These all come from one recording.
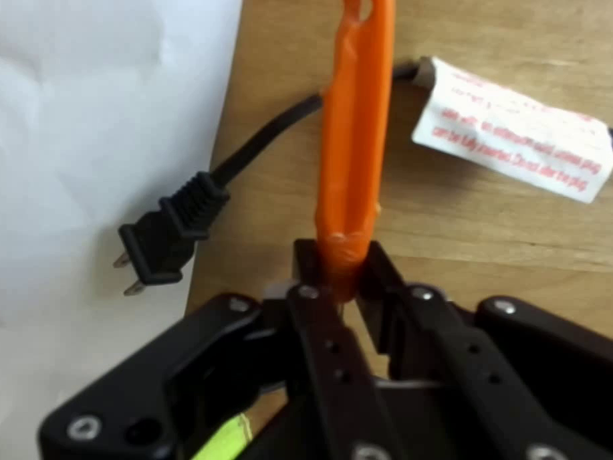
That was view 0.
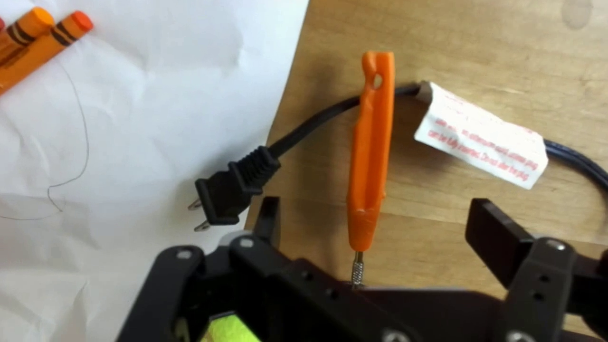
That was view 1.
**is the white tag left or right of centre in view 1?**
right

